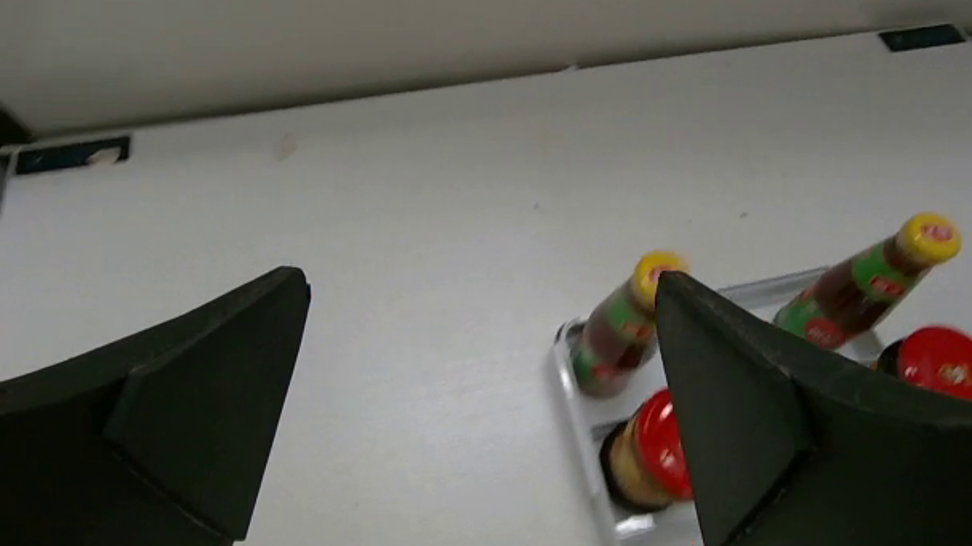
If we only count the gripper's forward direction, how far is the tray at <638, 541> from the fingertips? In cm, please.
2.4 cm.
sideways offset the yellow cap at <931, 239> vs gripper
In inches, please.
10.8 in right.
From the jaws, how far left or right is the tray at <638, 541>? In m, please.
0.108 m right.
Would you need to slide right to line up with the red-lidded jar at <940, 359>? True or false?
True.
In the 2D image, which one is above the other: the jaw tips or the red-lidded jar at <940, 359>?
The jaw tips.
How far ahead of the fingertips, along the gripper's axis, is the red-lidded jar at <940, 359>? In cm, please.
10.4 cm.
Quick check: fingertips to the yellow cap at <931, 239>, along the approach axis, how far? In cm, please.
15.4 cm.
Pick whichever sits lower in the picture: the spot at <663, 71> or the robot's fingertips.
The robot's fingertips.
